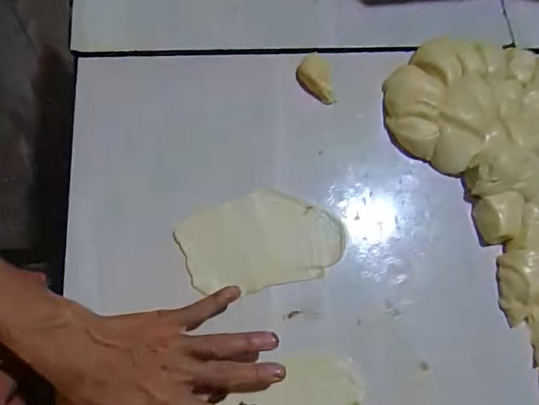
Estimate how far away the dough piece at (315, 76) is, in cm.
42.6
